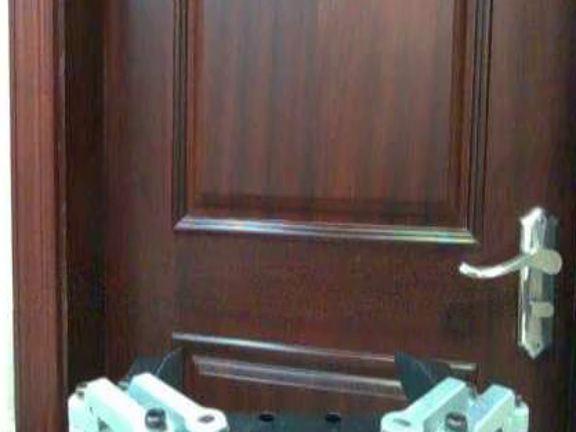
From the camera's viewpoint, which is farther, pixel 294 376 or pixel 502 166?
pixel 294 376

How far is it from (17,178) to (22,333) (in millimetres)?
156

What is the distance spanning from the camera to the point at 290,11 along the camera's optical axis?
0.615m

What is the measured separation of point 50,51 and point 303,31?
32.9cm

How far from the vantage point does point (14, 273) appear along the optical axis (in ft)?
1.936

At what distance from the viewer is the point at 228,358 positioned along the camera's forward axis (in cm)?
65.3

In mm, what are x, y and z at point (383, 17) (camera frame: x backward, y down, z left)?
(-596, -195, -125)

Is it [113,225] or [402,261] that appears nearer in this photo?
[402,261]

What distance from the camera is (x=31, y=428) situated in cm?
59.7

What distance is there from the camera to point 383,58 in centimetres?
59.9

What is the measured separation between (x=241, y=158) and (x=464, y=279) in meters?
0.321

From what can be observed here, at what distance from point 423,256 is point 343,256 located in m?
0.104

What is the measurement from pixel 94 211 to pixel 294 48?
1.093ft

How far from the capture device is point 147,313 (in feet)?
2.188

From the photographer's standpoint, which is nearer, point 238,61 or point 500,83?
point 500,83

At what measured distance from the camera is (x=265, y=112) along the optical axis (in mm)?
627

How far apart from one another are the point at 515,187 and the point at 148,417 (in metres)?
0.559

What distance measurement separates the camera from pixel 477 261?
591 mm

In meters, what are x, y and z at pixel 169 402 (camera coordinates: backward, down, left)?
(-0.136, 0.042, 0.036)

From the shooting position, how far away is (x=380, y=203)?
0.608 m

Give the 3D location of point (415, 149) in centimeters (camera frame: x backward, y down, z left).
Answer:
(-59.7, -6.5, -16.6)
